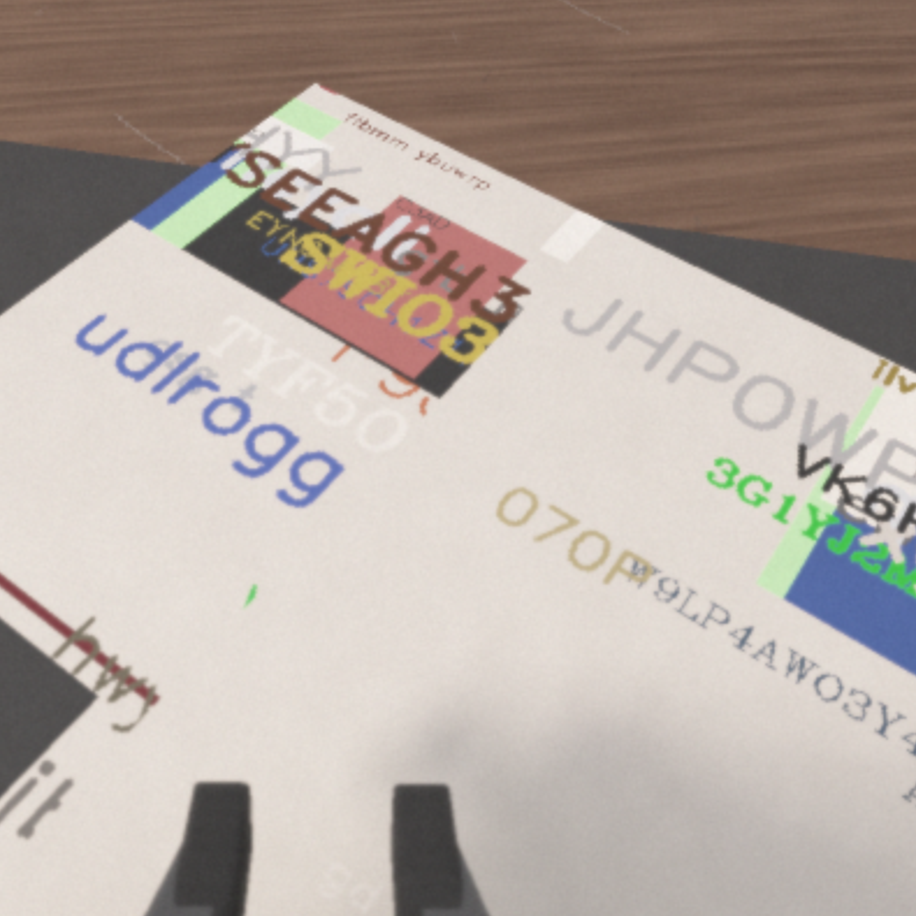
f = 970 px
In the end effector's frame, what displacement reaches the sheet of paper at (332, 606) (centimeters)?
Relative to the jaws and in their own frame, the sheet of paper is 0.1 centimetres to the right, 0.1 centimetres up and 4.5 centimetres forward.

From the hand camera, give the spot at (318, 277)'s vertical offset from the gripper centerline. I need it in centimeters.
Looking through the wrist camera, the vertical separation between the gripper's forward line and the spot at (318, 277) is 3.8 centimetres up.

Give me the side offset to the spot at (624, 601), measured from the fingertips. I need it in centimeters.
Relative to the jaws, the side-to-side position of the spot at (624, 601) is 4.7 centimetres to the right.

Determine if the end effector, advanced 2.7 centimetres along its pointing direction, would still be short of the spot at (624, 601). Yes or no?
yes

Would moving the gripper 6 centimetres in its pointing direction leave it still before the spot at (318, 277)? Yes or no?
yes

